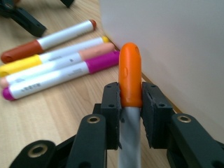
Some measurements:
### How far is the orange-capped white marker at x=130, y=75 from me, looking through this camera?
10.1 cm

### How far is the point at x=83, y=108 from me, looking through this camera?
15.6 cm

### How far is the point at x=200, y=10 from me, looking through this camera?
8.1 cm

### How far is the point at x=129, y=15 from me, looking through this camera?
13.9 cm

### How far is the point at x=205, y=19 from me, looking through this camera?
8.1 cm

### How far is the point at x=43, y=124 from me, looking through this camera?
14.6 cm

